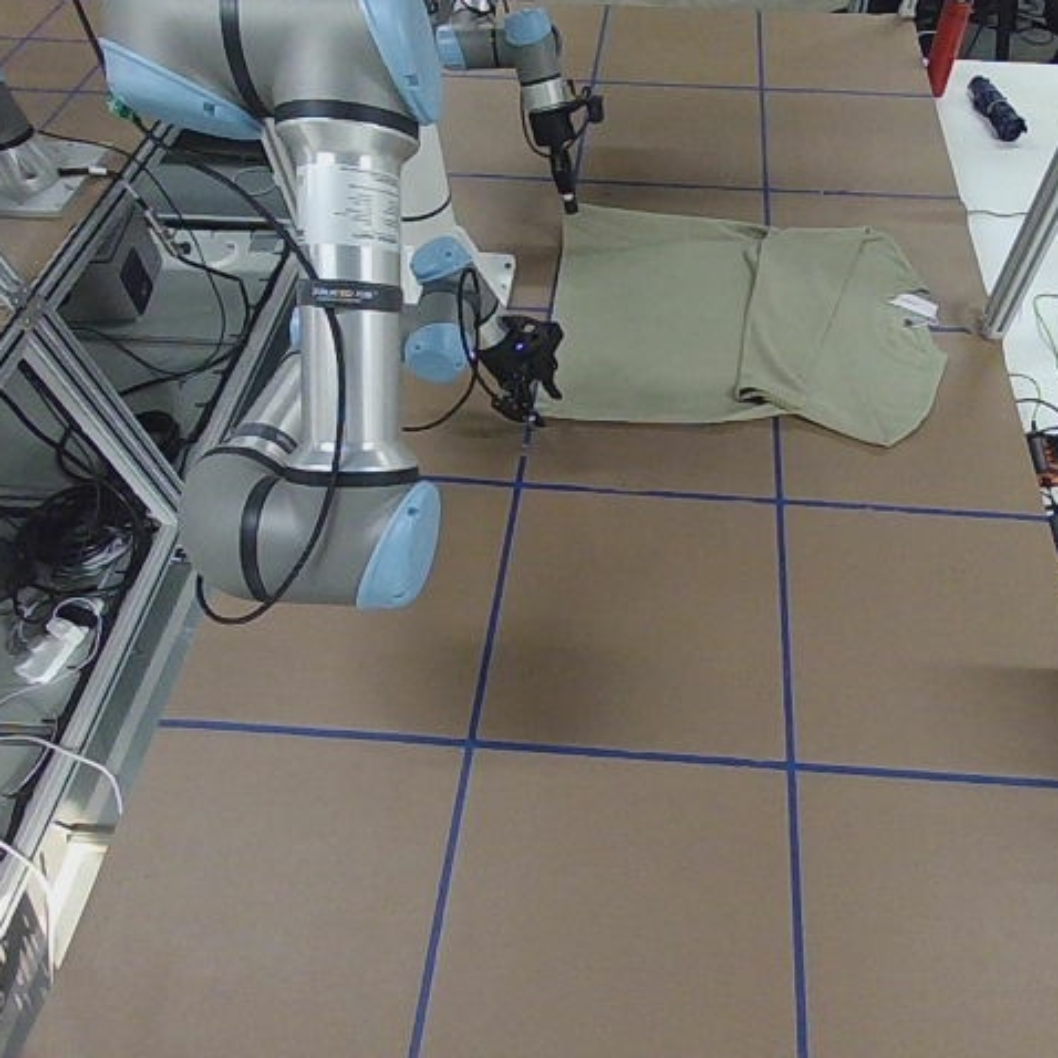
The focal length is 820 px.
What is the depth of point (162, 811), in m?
0.973
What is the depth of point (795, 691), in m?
1.059
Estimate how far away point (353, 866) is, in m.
0.938
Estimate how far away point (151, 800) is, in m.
0.979
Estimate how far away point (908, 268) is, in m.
1.531
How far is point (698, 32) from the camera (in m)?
2.082
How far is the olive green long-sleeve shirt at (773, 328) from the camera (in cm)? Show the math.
Edges: (604, 314), (942, 341)
Physical size ≈ 59.5 cm
Size in pixels = √((942 − 604)² + (341 − 314)²) = 339 px
Distance from the camera = focal length × physical size ÷ size in pixels = 820 × 59.5 ÷ 339 = 143.9 cm
